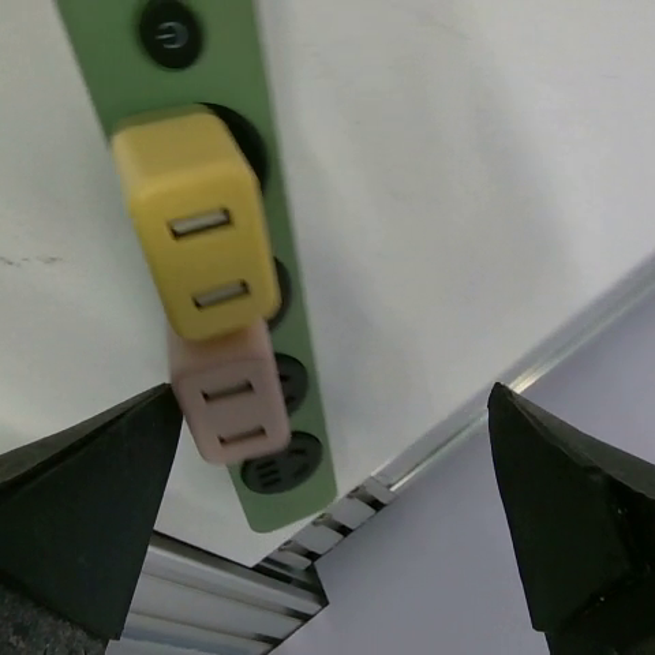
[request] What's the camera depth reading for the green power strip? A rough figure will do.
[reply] 13 centimetres
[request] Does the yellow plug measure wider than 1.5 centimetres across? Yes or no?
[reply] yes
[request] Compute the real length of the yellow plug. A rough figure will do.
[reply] 5 centimetres
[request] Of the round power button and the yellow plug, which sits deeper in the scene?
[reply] the round power button
